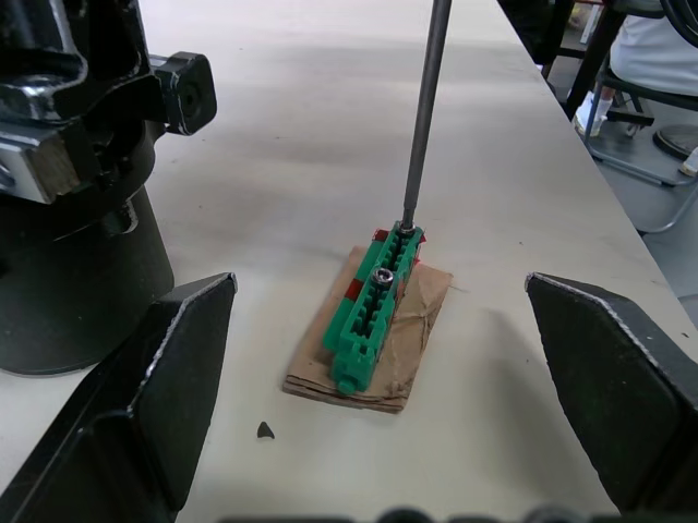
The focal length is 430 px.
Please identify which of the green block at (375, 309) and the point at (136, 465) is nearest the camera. Going with the point at (136, 465).
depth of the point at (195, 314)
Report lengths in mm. Approximately 78 millimeters.
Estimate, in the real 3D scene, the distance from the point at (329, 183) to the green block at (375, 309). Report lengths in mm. Just about 73 millimeters.
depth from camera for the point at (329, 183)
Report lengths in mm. That's 162 millimeters.
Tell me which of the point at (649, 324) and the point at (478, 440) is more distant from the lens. It would be the point at (478, 440).
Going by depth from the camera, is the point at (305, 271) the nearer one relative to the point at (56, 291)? no
